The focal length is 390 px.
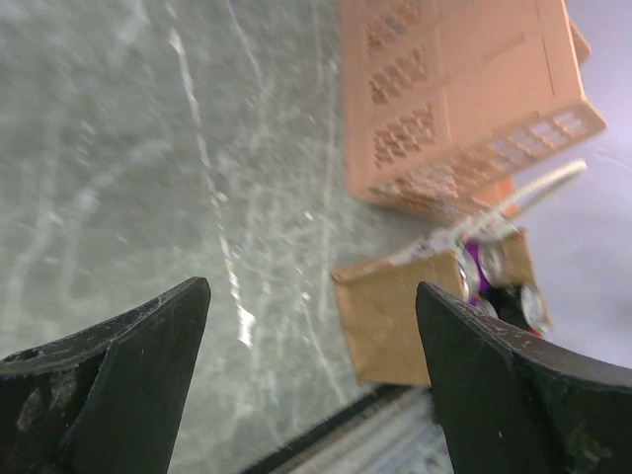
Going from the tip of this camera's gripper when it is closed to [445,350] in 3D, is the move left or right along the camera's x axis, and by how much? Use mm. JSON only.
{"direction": "right", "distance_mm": 37}

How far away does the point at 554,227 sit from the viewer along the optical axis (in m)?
0.743

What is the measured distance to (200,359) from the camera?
34.4 centimetres

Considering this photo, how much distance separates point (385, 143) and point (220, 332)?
28.7 cm

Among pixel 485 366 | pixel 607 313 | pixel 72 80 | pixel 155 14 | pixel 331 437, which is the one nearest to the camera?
pixel 485 366

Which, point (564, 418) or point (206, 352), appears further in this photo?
point (206, 352)

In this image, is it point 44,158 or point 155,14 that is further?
point 155,14

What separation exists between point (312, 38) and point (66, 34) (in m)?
0.307

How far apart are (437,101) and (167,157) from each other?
0.935 feet

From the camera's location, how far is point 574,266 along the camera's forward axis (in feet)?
2.401

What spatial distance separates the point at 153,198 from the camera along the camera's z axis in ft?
1.130

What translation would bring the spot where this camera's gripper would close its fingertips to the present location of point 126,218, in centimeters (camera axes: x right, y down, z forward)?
(-16.1, -3.7, 17.7)

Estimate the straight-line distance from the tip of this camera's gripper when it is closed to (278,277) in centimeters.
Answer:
26.9

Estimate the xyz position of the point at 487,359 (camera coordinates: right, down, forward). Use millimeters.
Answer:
(39, 27, 87)

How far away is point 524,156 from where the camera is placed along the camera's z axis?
1.351ft

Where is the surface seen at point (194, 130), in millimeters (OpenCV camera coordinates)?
(-120, -108, 384)

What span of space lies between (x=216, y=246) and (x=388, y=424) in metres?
0.307

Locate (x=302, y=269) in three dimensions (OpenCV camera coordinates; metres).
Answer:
(-0.014, 0.033, 0.438)

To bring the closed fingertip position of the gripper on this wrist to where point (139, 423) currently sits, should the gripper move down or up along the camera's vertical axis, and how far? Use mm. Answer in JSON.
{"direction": "down", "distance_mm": 26}

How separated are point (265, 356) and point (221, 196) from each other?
16.7cm

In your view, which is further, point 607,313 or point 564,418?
point 607,313

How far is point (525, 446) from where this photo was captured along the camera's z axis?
71 millimetres

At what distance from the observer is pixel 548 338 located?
78.5 centimetres

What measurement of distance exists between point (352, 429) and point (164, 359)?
38.9cm

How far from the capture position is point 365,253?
0.512 metres

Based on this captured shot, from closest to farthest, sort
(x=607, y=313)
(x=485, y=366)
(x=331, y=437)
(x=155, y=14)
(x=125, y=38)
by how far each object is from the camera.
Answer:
(x=485, y=366), (x=125, y=38), (x=155, y=14), (x=331, y=437), (x=607, y=313)

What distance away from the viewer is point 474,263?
0.458 m
